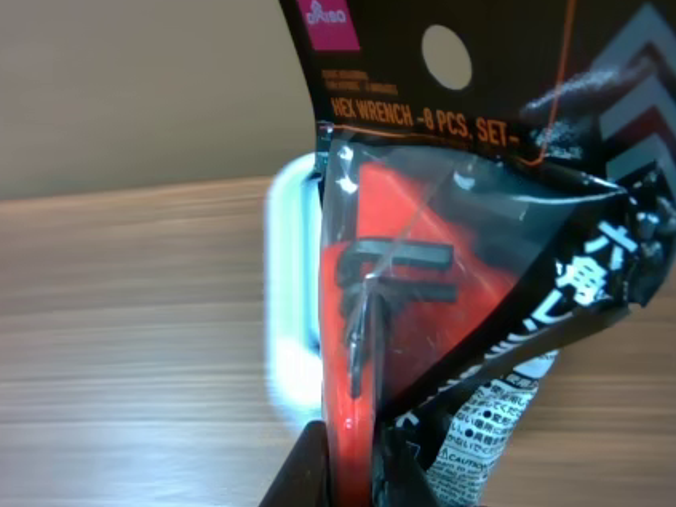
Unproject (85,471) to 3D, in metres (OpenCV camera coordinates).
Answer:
(-0.138, 0.119, 0.286)

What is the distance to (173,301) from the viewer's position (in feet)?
1.087

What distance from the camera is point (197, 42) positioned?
0.952ft

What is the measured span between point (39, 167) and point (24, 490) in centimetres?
23.1

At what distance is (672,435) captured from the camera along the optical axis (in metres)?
0.225

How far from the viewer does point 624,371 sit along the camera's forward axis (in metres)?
0.243

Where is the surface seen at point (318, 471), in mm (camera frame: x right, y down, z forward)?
(-3, 31, 73)

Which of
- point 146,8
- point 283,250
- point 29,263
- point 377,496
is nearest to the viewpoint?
point 377,496

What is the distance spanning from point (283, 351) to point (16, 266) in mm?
268

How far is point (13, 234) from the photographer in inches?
15.85

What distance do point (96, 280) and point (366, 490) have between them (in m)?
0.326

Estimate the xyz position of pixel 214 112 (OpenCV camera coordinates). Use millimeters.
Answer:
(-78, -90, 334)

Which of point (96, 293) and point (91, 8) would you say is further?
point (96, 293)

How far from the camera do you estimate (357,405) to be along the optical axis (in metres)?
0.083

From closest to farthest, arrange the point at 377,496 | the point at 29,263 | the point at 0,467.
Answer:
the point at 377,496 → the point at 0,467 → the point at 29,263

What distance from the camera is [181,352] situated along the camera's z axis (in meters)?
0.310

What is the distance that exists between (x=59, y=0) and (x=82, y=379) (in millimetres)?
214

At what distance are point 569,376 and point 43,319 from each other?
1.069 feet

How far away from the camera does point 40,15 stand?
28.6cm

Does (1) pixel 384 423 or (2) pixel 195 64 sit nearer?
(1) pixel 384 423

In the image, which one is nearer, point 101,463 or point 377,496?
point 377,496

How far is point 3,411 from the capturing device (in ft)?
1.049

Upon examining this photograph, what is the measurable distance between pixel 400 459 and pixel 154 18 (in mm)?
279
